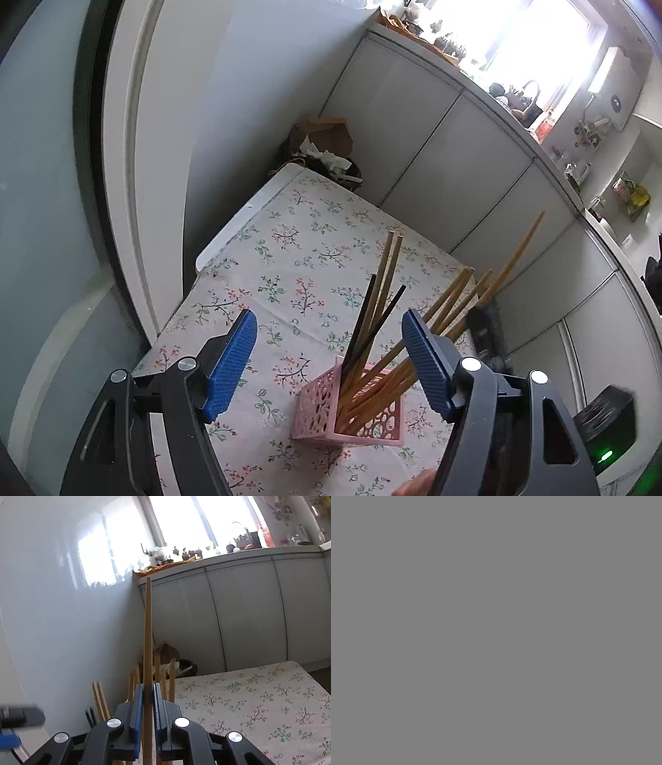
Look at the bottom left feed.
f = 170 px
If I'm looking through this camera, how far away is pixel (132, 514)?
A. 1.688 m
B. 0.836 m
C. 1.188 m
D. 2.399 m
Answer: C
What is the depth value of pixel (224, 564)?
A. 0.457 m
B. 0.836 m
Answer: B
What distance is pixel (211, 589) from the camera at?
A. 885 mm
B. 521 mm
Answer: A
